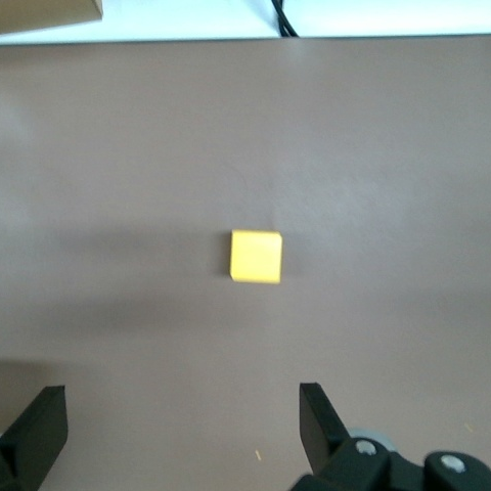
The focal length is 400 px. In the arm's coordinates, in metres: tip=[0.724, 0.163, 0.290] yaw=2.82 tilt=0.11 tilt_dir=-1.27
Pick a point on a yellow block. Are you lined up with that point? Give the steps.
Yellow block: at (255, 263)
Where the gripper would land: (213, 291)
Error right in the picture ≈ 0.045 m
Error up in the picture ≈ 0.035 m
Picture right, in the arm's axes = (cos(yaw), sin(yaw)) = (cos(2.82), sin(2.82)) = (-0.949, 0.316)
Picture up, in the arm's axes = (-sin(yaw), cos(yaw)) = (-0.316, -0.949)
Move = error right · picture right + error up · picture up = 0.045 · (-0.949, 0.316) + 0.035 · (-0.316, -0.949) = (-0.054, -0.019) m
New position = tip + move = (0.724, 0.163) + (-0.054, -0.019) = (0.670, 0.144) m
Length of the move = √((-0.054)² + (-0.019)²) = 0.057 m
Lined up (within 0.02 m)? 0.057 ≥ 0.02, so no
